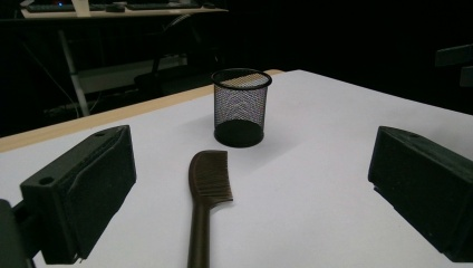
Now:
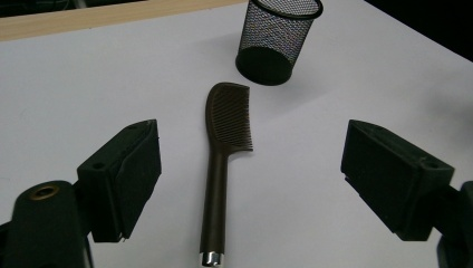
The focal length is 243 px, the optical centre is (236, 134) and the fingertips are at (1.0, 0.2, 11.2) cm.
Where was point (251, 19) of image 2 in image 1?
[219, 98]
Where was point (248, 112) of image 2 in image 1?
[227, 170]
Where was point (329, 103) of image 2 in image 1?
[302, 152]
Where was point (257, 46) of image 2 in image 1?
[229, 119]
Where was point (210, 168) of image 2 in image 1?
[192, 219]
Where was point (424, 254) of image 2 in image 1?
out of view
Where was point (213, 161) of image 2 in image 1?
[196, 213]
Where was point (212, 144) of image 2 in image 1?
[195, 200]
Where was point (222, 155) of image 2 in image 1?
[204, 206]
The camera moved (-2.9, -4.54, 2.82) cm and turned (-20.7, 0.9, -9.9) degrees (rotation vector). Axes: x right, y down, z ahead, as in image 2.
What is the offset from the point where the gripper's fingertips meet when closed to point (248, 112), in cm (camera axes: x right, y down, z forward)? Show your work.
Match in image 1: (227, 170)
Lens distortion: small
With the camera's turn undone = (227, 170) rotated by (20.7, -0.9, 9.9) degrees = (225, 79)
Shift in y = 79 - 112 = -33 px
Pixels from centre = 79 - 134 = -55 px
Depth = (focal length * move down - pixels from centre * move ahead) / shift = (243 * (-4.54) - (-55) * 2.82) / (-33) = (-1103.22 - (-155.1)) / (-33) = -948.12 / (-33) = 28.7 cm
Right of the camera = (x - centre x) * depth / focal length = (248 - 236) * 28.7 / 243 = 1.4 cm
Down from the camera = (y - centre y) * depth / focal length = (112 - 134) * 28.7 / 243 = -2.6 cm
From the fingertips = (right, down, depth) - fingertips = (1.4, -2.6, 28.7) - (1.0, 0.2, 11.2) = (0.4, -2.8, 17.5) cm
Would the fingertips close on that exact spot? no
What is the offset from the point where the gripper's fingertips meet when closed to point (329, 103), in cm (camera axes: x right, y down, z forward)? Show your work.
Match in image 1: (302, 152)
Lens distortion: small
With the camera's turn undone = (302, 152) rotated by (20.7, -0.9, 9.9) degrees = (303, 74)
Shift in y = 74 - 103 = -29 px
Pixels from centre = 74 - 134 = -60 px
Depth = (focal length * move down - pixels from centre * move ahead) / shift = (243 * (-4.54) - (-60) * 2.82) / (-29) = (-1103.22 - (-169.2)) / (-29) = -934.02 / (-29) = 32.2 cm
Right of the camera = (x - centre x) * depth / focal length = (329 - 236) * 32.2 / 243 = 12.3 cm
Down from the camera = (y - centre y) * depth / focal length = (103 - 134) * 32.2 / 243 = -4.1 cm
From the fingertips = (right, down, depth) - fingertips = (12.3, -4.1, 32.2) - (1.0, 0.2, 11.2) = (11.3, -4.3, 21.0) cm
Would the fingertips close on that exact spot? no
